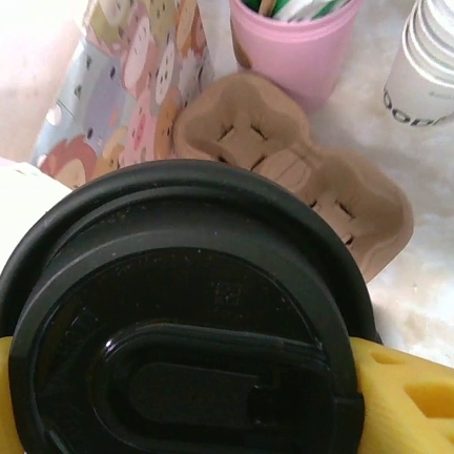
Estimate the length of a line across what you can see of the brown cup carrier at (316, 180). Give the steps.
True size ≈ 21.3 cm
Edge pixels: (196, 101), (408, 240)
Size in the image = √((408 - 196)² + (240 - 101)²) = 254 px
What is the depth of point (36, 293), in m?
0.077
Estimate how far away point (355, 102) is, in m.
0.434
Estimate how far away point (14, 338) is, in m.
0.079
